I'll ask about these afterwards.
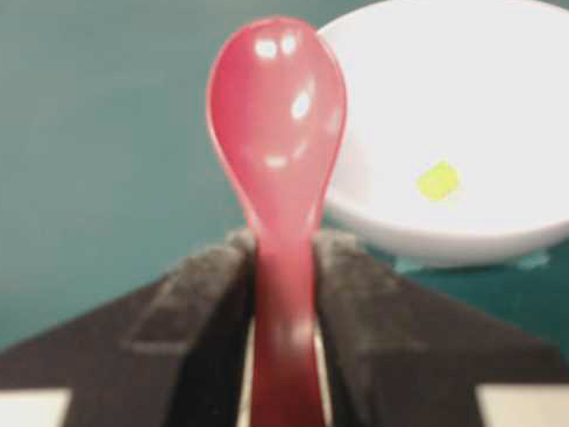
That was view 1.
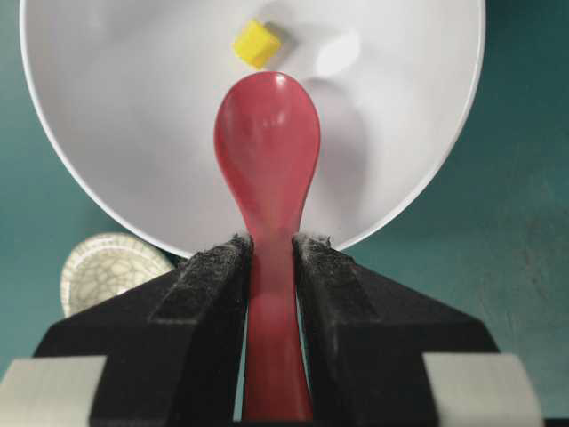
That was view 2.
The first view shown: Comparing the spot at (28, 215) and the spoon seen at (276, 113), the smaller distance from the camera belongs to the spoon seen at (276, 113).
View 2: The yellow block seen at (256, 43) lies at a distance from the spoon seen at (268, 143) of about 2.1in.
